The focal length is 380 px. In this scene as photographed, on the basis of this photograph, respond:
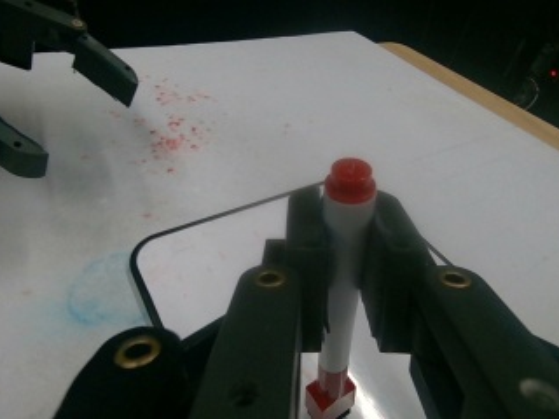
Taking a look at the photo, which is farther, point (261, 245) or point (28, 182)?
point (28, 182)

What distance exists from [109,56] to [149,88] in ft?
0.416

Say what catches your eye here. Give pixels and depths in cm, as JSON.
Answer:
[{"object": "marker", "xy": [345, 288], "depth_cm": 9.4}]

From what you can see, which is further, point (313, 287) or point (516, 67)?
point (516, 67)

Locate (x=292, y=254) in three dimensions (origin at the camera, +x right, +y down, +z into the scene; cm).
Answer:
(0.3, 0.9, 7.8)

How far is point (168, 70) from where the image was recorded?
1.249 ft

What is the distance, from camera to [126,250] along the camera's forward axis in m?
0.212

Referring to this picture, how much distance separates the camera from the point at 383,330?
0.256 ft

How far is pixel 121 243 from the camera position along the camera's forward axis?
21.5cm

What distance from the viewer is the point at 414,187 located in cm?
27.8

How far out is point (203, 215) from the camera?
237mm

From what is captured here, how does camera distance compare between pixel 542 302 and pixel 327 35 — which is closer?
pixel 542 302

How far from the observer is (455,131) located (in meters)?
0.350

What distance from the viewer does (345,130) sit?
13.01 inches

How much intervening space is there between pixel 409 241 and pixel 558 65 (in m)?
2.071

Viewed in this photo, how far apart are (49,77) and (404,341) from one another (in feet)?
1.235

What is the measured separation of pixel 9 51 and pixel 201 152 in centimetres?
12.2

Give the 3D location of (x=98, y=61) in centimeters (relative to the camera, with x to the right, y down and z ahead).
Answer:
(-10.4, -8.6, 22.8)
